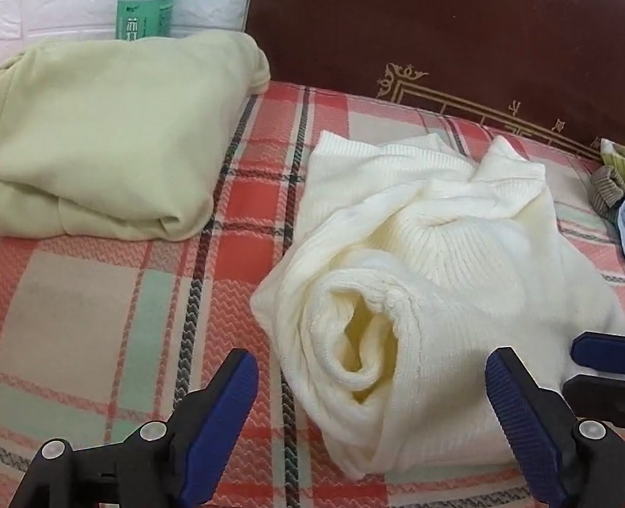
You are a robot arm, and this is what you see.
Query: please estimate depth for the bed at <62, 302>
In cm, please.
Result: 16.6
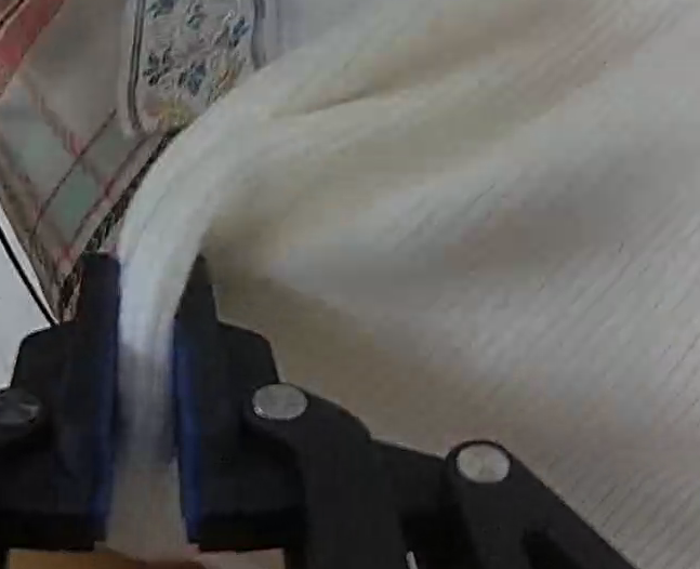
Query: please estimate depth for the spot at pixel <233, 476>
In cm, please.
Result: 8.0
